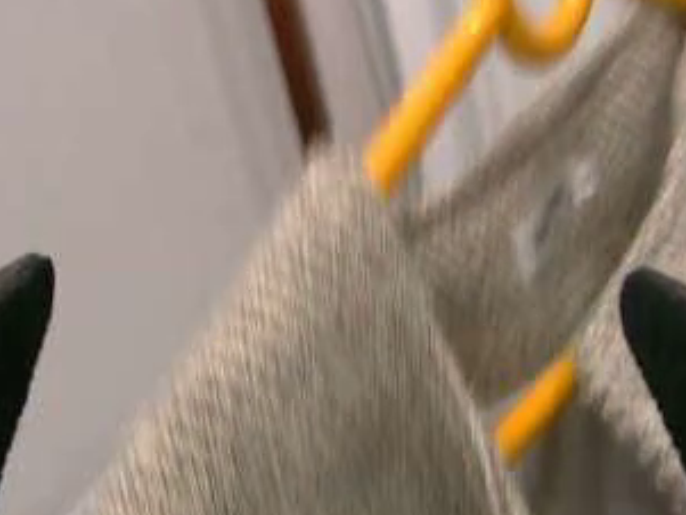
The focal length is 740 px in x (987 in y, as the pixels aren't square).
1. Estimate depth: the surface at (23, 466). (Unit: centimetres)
Approximately 66.9 centimetres.
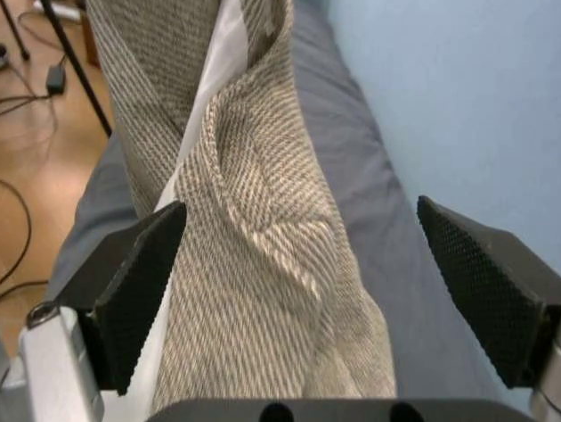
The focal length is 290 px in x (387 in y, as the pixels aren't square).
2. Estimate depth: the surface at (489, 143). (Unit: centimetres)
Approximately 47.6 centimetres.
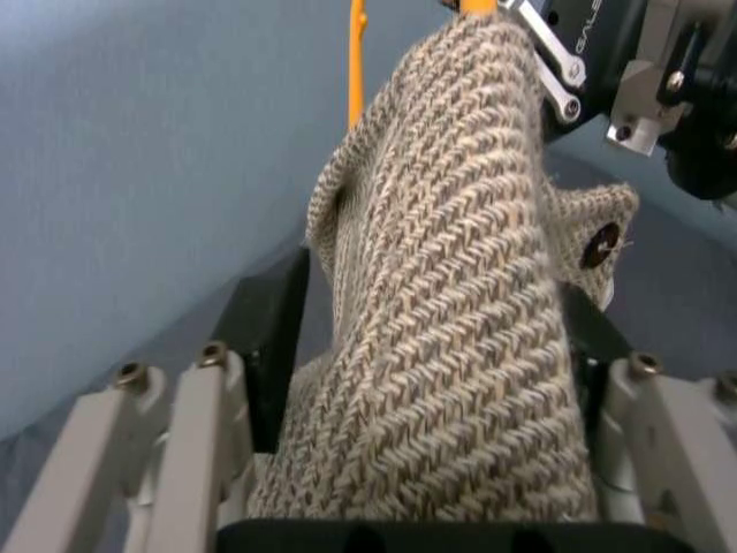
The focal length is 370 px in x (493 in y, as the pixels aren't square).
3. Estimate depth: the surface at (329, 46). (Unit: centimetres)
Approximately 64.4 centimetres.
